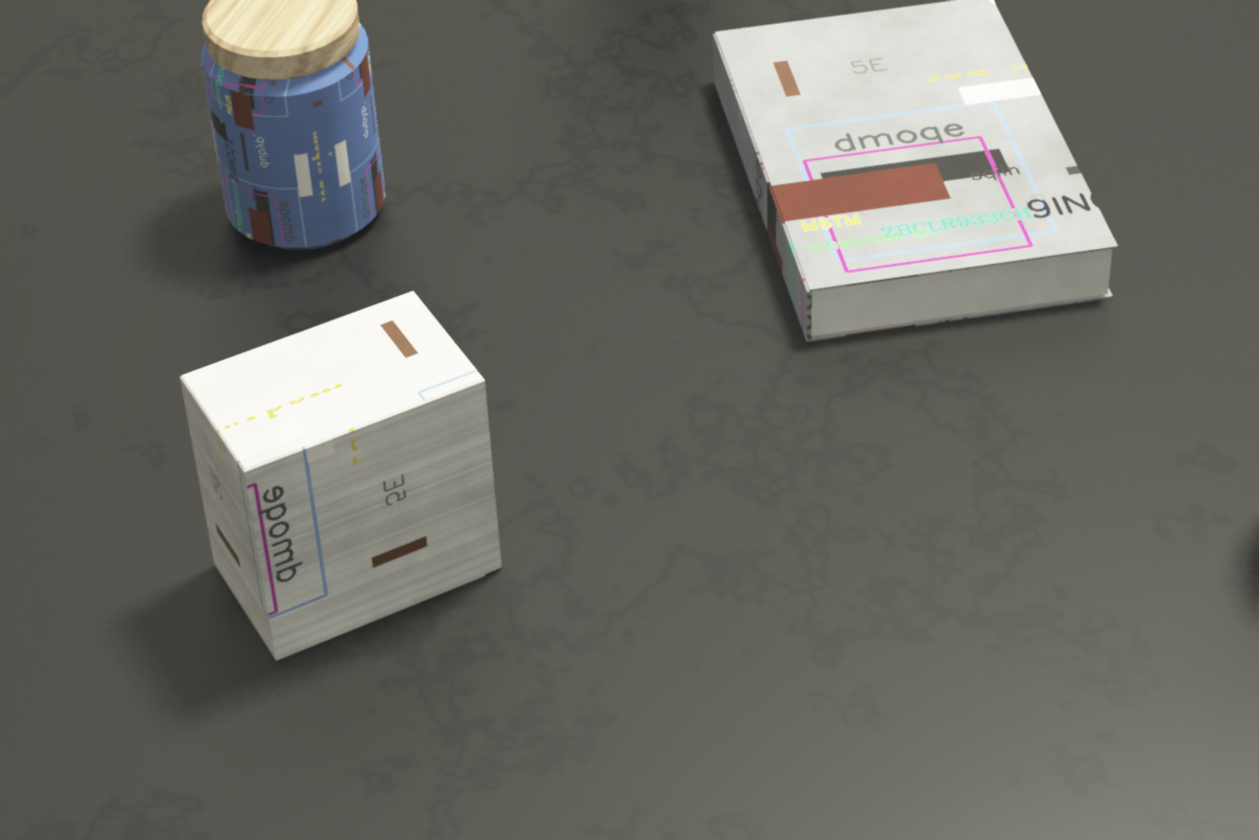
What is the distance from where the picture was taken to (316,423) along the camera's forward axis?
101.1 cm

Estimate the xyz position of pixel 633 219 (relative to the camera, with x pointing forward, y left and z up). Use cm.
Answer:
(125.4, -0.2, 8.9)

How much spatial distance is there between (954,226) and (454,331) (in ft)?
0.713

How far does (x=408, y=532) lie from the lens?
1053 millimetres

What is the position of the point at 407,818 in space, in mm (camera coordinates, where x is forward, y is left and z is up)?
(999, 79, -142)

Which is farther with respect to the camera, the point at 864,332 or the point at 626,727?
the point at 864,332

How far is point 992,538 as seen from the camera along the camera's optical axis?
1.095 meters

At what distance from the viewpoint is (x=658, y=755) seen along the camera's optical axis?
1.017 metres

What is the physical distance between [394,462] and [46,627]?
15.9 centimetres

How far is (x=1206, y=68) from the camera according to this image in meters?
1.326

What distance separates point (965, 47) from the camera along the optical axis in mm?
1296

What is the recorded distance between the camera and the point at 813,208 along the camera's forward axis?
121.0cm

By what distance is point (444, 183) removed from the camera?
50.36 inches

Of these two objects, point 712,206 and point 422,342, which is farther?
point 712,206

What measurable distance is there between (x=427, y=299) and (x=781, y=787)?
1.032ft

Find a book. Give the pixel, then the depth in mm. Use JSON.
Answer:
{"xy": [909, 169], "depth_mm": 1228}

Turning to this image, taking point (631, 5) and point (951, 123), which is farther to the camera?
point (631, 5)

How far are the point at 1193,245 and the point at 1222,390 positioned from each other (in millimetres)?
97
